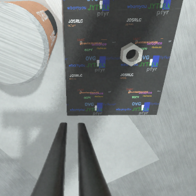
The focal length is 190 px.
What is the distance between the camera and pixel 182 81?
318 mm

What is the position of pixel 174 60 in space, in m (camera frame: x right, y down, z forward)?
(0.112, -0.056, 0.299)

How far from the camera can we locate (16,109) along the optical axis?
1.001 ft

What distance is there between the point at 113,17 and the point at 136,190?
0.368 m

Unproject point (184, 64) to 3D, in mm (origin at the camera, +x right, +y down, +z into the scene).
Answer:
(128, -50, 304)

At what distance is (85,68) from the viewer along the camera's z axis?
27.5 cm

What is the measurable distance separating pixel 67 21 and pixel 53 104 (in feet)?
0.441

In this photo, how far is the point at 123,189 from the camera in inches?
16.95

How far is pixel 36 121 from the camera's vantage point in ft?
1.054

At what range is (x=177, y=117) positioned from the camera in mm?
351

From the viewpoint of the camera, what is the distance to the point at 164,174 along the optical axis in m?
0.418

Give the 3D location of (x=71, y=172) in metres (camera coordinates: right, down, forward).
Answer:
(-0.056, 0.157, 0.390)

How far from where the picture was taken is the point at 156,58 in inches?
11.07

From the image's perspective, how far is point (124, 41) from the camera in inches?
10.39
